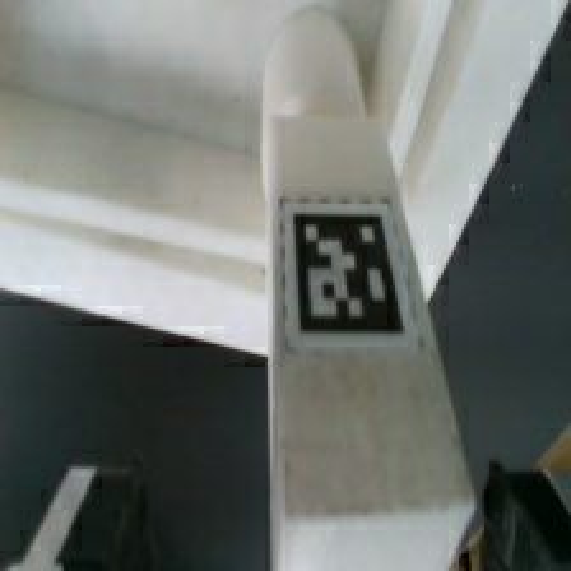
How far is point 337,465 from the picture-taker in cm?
6.5

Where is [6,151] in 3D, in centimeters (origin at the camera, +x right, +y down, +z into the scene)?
(-9.0, -2.3, 12.8)

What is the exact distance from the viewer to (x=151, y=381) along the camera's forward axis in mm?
212

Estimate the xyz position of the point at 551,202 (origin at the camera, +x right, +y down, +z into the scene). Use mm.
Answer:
(109, -18, 168)

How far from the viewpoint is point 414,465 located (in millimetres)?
65

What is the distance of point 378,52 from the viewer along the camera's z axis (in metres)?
0.131

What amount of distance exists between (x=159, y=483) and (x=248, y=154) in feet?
0.535

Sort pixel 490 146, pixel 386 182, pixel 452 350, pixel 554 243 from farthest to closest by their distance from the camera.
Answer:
1. pixel 452 350
2. pixel 554 243
3. pixel 490 146
4. pixel 386 182

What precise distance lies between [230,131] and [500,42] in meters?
0.087

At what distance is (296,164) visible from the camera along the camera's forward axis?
0.097 m

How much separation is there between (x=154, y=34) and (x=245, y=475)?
17.3cm

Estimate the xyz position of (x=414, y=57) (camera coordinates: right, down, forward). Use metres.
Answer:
(0.033, -0.034, 0.108)

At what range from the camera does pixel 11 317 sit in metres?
0.188

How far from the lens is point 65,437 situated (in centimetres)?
23.3

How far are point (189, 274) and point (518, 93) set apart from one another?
10.4 cm

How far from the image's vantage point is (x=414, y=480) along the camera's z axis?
2.53 inches

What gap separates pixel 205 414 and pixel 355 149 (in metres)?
0.154

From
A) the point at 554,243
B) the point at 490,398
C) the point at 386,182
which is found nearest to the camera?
the point at 386,182

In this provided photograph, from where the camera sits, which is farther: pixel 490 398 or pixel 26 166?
pixel 490 398

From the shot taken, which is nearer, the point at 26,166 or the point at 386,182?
the point at 386,182

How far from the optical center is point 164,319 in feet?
0.485

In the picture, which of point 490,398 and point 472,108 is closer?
point 472,108

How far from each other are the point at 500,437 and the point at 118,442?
0.230 metres
